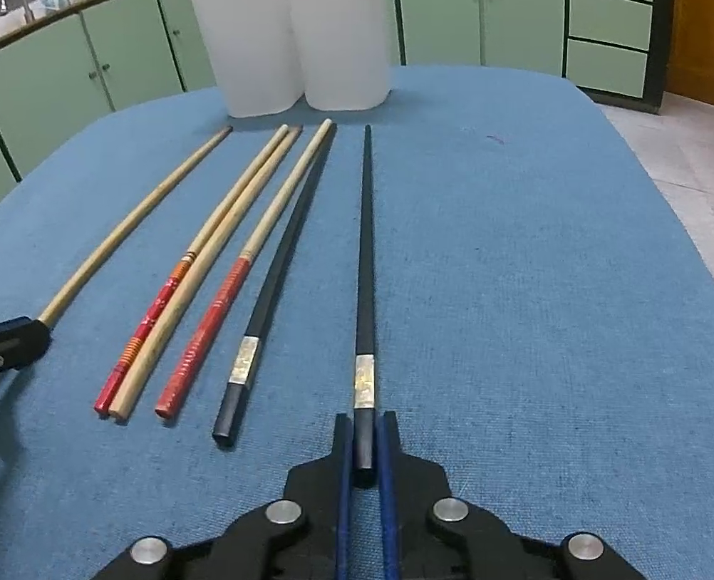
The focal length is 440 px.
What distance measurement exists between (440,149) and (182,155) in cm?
19.4

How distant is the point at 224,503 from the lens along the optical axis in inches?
4.41

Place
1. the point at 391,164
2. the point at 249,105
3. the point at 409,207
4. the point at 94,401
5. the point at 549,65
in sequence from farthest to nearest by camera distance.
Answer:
the point at 549,65 > the point at 249,105 > the point at 391,164 > the point at 409,207 > the point at 94,401

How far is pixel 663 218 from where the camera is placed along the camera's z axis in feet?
0.610

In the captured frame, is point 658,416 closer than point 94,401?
Yes

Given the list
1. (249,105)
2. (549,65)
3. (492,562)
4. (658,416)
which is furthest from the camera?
(549,65)

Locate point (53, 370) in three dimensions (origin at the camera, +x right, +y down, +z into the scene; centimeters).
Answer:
(-13.8, 3.4, 16.0)

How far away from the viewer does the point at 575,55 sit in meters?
1.526

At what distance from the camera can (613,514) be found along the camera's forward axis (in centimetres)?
9.3

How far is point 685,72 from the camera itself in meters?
1.695

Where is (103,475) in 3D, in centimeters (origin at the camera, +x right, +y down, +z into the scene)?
(-8.7, 6.2, 12.1)

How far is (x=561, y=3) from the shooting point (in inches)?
54.65

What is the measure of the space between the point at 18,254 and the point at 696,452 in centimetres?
39.5

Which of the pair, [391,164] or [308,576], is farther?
[391,164]

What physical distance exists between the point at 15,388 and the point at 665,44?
2155 mm

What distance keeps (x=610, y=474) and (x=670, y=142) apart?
182.1cm

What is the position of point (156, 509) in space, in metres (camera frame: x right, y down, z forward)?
(-0.062, 0.066, 0.111)

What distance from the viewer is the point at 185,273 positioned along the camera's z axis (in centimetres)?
19.1

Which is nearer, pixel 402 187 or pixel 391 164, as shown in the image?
pixel 402 187

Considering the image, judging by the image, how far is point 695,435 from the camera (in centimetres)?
10.3

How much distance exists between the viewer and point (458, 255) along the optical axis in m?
0.179

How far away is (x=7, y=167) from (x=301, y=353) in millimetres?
1552

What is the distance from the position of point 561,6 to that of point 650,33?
1.330 ft
